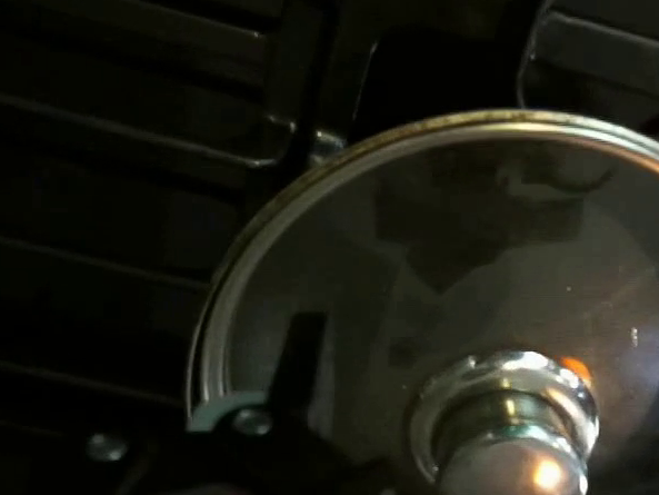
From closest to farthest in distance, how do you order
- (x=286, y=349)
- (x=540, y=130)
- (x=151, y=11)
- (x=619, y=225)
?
(x=286, y=349), (x=540, y=130), (x=619, y=225), (x=151, y=11)

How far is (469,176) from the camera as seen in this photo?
0.805 feet

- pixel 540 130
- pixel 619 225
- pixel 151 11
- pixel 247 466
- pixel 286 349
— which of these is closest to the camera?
pixel 247 466

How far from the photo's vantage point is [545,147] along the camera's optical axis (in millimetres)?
234

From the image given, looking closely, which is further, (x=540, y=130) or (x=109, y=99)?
(x=109, y=99)

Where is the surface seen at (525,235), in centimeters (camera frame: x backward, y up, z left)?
(-25.8, 0.4, -6.3)

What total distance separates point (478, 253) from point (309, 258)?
5.5 cm

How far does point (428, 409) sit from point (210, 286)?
0.076 m

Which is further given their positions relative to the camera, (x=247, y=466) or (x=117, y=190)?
(x=117, y=190)

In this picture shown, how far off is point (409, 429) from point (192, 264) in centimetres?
12.2

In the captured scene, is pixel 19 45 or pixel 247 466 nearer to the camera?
pixel 247 466

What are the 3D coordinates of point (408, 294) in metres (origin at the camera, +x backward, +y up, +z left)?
(-0.269, -0.016, -0.026)

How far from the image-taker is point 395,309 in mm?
272

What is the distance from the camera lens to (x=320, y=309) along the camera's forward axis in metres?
0.269

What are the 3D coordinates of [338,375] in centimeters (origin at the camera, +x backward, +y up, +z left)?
(-28.3, -4.4, -0.3)

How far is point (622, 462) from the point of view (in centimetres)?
29.2

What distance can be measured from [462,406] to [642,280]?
0.251 ft

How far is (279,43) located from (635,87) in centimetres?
12.9

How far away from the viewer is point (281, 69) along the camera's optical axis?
0.963 feet

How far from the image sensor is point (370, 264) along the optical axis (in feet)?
0.858

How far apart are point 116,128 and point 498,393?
152mm

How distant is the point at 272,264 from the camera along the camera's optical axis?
251 millimetres

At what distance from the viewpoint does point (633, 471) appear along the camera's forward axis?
0.292 meters
